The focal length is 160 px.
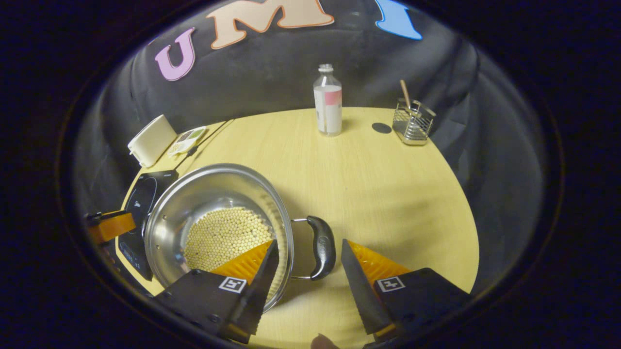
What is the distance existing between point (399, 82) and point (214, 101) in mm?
647

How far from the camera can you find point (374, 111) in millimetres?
436

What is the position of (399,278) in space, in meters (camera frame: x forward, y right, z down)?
(0.062, 0.052, 0.067)

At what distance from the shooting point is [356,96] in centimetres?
42.8

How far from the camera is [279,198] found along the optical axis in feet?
0.56

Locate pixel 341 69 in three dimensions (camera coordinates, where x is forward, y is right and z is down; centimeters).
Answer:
(34.1, 8.8, -36.3)

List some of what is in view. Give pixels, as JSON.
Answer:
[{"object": "wire holder", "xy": [413, 123]}, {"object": "clear plastic bottle", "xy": [327, 101]}]

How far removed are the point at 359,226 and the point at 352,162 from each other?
14.8 cm

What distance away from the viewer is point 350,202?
0.24 metres

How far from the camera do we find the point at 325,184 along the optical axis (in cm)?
27.5

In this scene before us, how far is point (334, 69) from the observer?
344 millimetres

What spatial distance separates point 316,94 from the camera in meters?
0.28

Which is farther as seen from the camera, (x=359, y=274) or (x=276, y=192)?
(x=276, y=192)

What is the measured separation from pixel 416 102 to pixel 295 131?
0.35m

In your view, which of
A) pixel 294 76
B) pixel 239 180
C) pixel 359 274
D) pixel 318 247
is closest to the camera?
pixel 359 274

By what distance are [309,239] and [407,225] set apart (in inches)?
6.15

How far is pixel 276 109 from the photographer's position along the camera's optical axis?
487mm

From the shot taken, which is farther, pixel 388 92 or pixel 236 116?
pixel 236 116
